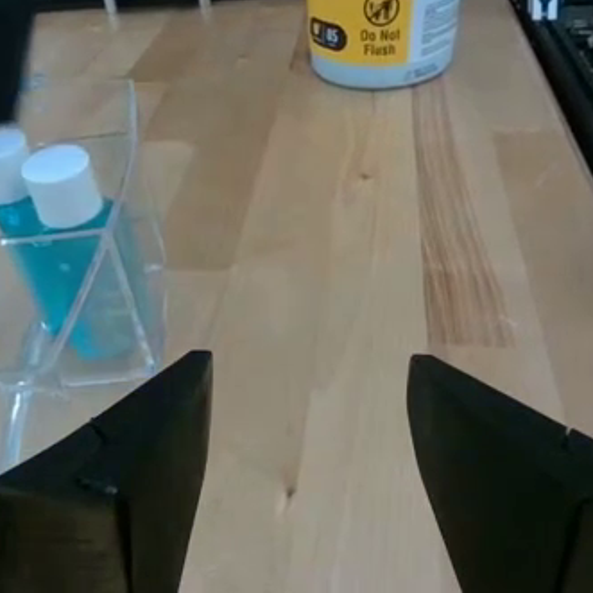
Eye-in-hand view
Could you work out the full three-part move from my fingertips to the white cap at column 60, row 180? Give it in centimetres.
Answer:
Left 7.8 centimeters, up 1.8 centimeters and forward 10.4 centimeters.
